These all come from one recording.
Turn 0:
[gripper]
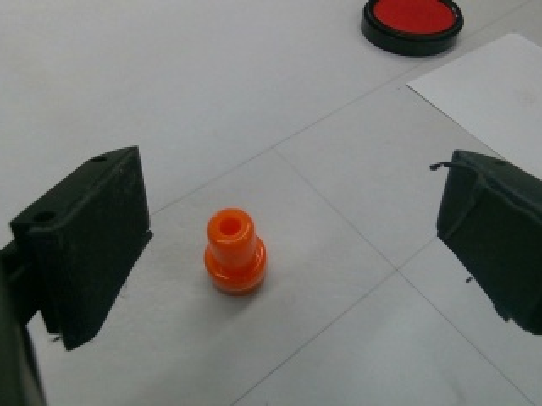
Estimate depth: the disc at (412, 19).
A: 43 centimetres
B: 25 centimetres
B: 25 centimetres
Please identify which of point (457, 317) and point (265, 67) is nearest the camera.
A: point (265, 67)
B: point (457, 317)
B: point (457, 317)
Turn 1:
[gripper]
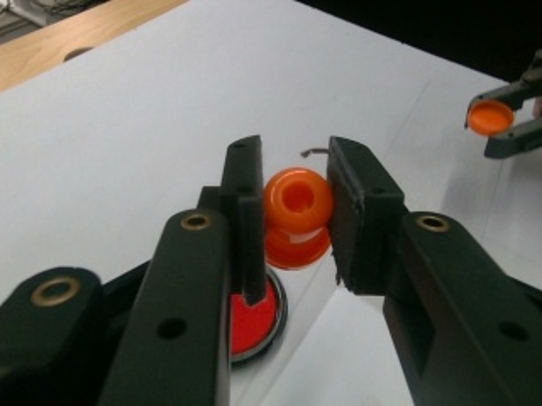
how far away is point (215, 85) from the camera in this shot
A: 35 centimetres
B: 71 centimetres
A: 35 centimetres
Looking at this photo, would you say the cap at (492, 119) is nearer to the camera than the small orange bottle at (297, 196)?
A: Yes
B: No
B: No
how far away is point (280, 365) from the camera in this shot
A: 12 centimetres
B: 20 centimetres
B: 20 centimetres
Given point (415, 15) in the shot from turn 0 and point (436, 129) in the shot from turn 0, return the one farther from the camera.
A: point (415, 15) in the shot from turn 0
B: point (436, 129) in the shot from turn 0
A: point (415, 15) in the shot from turn 0
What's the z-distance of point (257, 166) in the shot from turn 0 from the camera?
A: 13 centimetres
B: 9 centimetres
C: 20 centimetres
C: 20 centimetres
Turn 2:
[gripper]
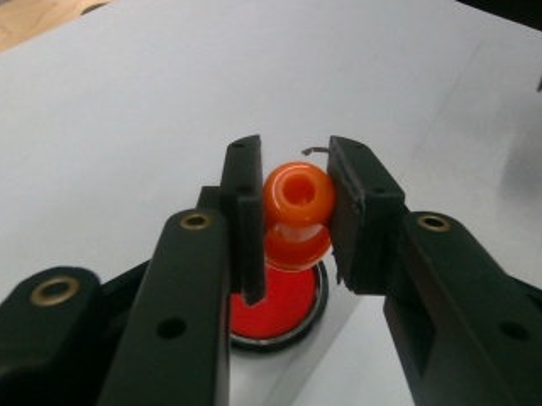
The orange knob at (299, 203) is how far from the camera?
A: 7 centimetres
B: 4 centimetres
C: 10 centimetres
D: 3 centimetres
C: 10 centimetres
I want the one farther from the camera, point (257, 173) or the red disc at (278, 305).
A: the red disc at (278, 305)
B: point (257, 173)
A: the red disc at (278, 305)
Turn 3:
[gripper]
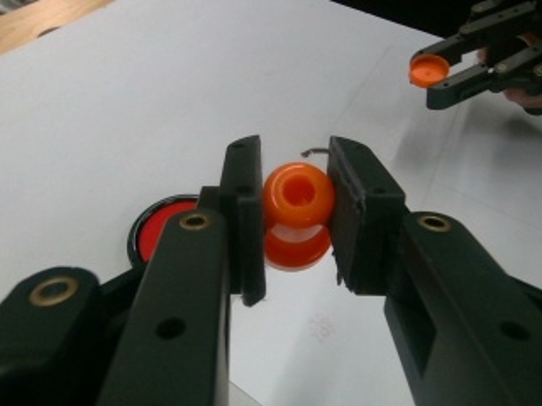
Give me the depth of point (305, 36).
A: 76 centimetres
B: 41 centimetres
B: 41 centimetres
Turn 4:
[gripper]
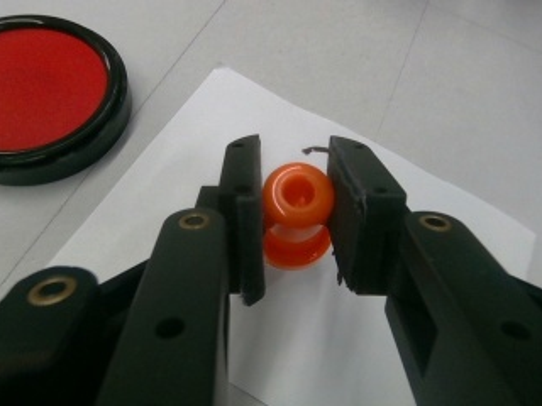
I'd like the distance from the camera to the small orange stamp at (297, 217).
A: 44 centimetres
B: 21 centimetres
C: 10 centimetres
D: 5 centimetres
C: 10 centimetres
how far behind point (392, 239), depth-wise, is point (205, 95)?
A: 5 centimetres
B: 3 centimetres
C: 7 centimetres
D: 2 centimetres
C: 7 centimetres
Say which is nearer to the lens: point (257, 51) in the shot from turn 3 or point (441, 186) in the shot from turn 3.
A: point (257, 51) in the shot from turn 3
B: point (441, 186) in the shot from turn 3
B: point (441, 186) in the shot from turn 3
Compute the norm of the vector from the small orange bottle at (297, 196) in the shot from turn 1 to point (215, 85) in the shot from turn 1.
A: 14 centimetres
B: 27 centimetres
B: 27 centimetres
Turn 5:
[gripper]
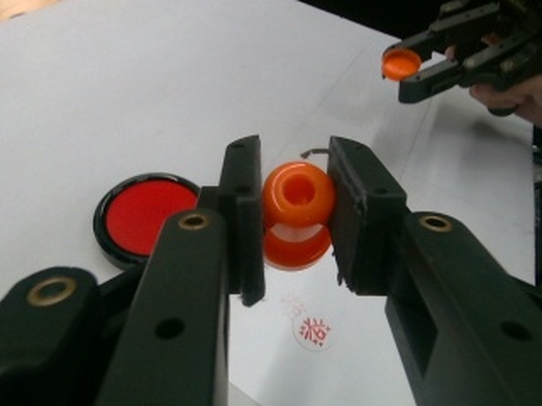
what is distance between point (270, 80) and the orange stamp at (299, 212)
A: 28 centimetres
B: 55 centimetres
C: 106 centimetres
A: 28 centimetres
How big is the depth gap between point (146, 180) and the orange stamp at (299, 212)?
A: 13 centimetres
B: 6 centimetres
A: 13 centimetres
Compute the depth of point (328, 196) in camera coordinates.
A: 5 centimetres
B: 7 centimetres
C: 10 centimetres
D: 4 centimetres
C: 10 centimetres
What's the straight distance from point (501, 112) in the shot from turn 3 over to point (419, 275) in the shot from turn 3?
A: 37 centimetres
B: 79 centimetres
A: 37 centimetres
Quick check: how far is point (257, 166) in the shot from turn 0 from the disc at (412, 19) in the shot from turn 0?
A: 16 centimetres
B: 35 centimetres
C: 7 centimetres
A: 16 centimetres
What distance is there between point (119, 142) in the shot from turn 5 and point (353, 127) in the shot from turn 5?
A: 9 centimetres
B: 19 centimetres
B: 19 centimetres
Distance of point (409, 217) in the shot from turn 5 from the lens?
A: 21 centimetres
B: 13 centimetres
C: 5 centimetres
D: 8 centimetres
D: 8 centimetres
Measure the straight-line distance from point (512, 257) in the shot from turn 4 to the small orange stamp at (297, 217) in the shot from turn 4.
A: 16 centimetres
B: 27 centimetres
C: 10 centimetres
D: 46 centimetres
C: 10 centimetres
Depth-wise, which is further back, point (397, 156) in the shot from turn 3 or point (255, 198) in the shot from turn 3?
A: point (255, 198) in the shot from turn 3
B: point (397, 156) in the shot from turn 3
B: point (397, 156) in the shot from turn 3
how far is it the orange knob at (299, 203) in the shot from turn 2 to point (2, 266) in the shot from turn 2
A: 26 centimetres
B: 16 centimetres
B: 16 centimetres
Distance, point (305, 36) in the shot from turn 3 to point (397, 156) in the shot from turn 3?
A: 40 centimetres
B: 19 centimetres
B: 19 centimetres
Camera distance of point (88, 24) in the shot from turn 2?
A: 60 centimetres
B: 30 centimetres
B: 30 centimetres
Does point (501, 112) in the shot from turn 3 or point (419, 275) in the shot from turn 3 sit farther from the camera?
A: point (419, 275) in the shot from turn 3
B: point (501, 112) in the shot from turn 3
B: point (501, 112) in the shot from turn 3
